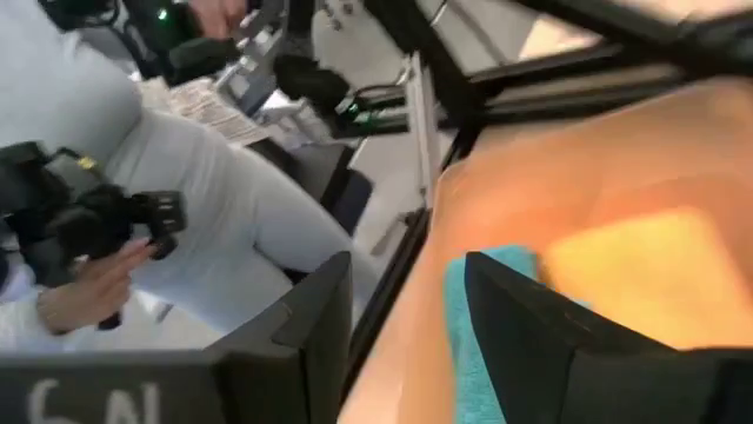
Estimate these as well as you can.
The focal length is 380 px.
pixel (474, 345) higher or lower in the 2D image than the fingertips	lower
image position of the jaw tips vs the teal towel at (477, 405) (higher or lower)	higher
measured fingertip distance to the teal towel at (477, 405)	0.122 meters
